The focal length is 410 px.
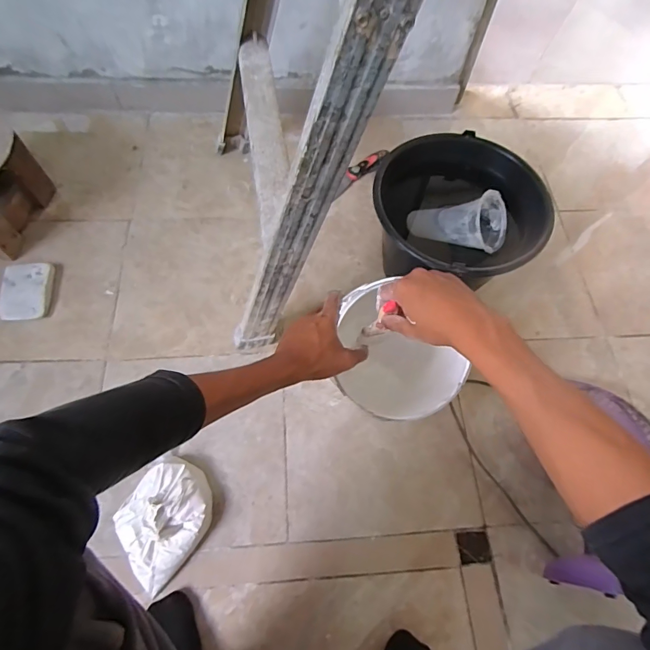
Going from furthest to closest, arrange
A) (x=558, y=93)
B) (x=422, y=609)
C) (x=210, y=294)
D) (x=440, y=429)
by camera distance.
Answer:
(x=558, y=93) > (x=210, y=294) > (x=440, y=429) > (x=422, y=609)

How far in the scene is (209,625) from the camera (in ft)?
1.799

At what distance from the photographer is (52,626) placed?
21.5 centimetres

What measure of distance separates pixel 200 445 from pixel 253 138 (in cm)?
47.6

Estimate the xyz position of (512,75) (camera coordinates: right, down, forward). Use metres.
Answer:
(0.516, -0.688, 1.140)

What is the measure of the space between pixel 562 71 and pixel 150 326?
1.278 meters

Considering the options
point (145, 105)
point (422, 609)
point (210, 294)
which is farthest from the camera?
point (145, 105)

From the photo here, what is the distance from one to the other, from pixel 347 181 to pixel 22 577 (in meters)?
0.835

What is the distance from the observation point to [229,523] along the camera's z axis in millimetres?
603

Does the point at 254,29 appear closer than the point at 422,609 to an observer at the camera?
No

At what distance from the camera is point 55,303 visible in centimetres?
72.2

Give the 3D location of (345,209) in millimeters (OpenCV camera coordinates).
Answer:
(42, -242, 867)

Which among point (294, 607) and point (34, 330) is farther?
point (34, 330)

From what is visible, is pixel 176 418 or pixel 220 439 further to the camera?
pixel 220 439

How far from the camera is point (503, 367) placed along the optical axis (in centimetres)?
36.3

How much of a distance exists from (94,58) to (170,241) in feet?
1.340

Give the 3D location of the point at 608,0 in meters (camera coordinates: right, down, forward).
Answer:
(0.932, -1.068, 1.364)

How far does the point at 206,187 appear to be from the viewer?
850 mm

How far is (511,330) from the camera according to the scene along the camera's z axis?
1.233 ft

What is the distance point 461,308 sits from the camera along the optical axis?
40.1 centimetres

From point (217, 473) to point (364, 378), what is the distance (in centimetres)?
27.3

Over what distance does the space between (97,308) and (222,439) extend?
12.87 inches

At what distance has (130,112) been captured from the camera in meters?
0.904
